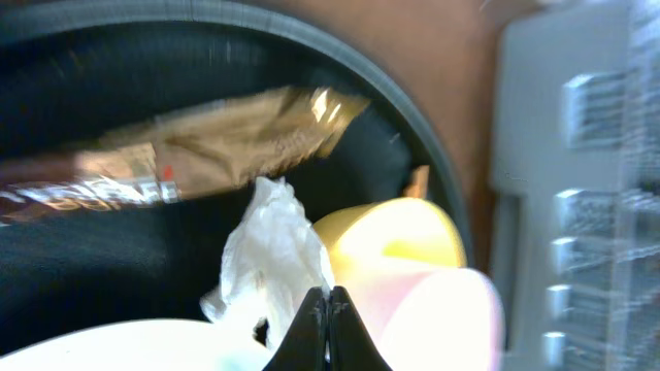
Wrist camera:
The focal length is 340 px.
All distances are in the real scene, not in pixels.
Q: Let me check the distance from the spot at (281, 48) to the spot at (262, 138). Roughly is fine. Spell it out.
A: five centimetres
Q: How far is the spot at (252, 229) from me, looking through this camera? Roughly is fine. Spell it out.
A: fourteen centimetres
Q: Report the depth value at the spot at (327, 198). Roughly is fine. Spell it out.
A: twenty centimetres
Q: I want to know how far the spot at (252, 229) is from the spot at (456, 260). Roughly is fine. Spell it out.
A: twelve centimetres
